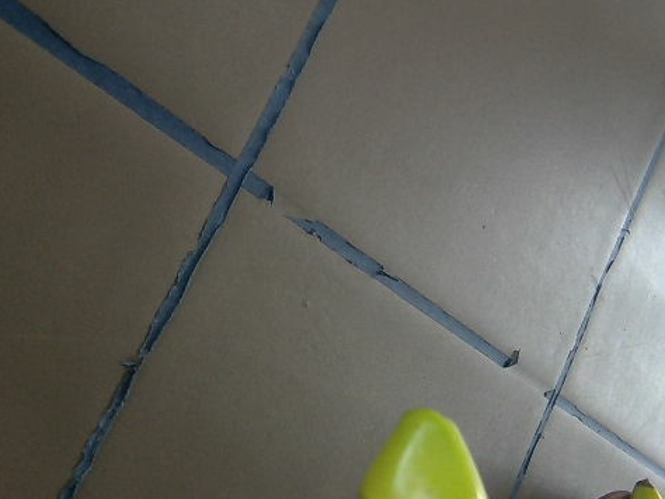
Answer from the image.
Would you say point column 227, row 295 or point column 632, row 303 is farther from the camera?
point column 632, row 303
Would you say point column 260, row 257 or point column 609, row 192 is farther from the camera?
point column 609, row 192
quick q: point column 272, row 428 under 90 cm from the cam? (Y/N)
Y.
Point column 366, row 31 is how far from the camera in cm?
It's about 38.1 cm away.
